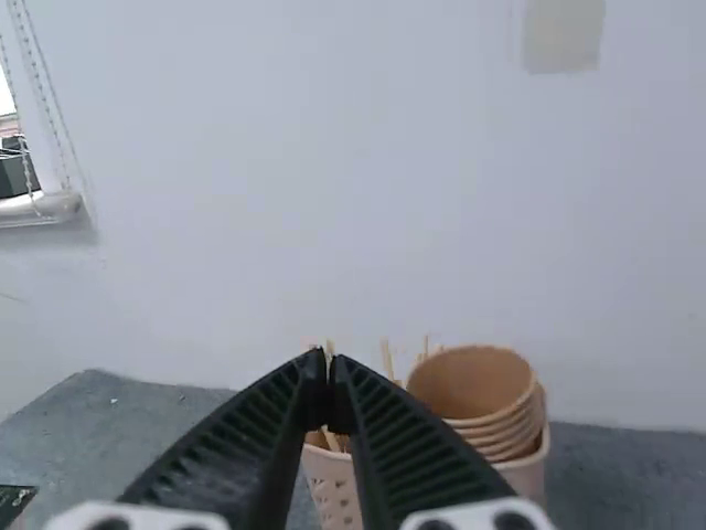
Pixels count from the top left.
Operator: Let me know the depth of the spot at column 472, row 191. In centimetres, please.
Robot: Roughly 45.8 cm.
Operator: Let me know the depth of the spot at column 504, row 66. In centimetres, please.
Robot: Roughly 41.1 cm.
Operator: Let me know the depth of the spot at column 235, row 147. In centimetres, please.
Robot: Roughly 51.6 cm.
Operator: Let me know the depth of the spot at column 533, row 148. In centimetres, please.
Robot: Roughly 42.8 cm.
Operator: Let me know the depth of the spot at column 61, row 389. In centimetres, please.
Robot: Roughly 70.6 cm.
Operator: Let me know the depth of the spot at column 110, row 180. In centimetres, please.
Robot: Roughly 58.2 cm.
